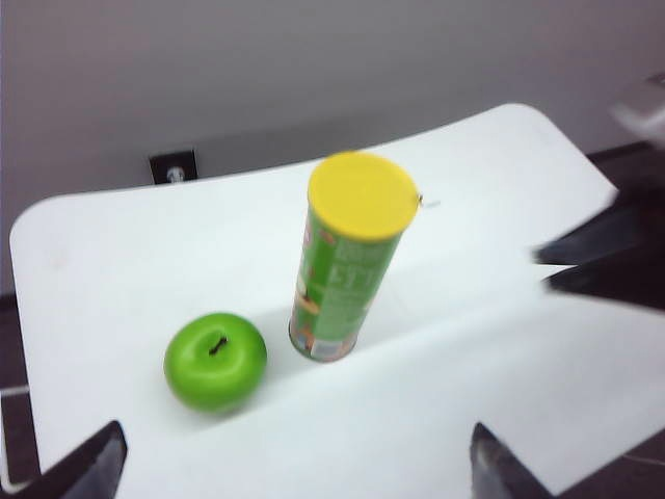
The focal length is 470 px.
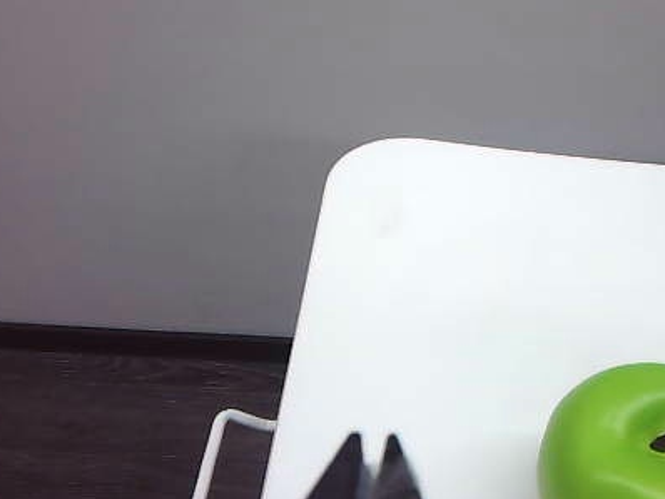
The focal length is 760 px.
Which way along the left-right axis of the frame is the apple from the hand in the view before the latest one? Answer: left
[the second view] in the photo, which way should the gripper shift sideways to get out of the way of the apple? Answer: left
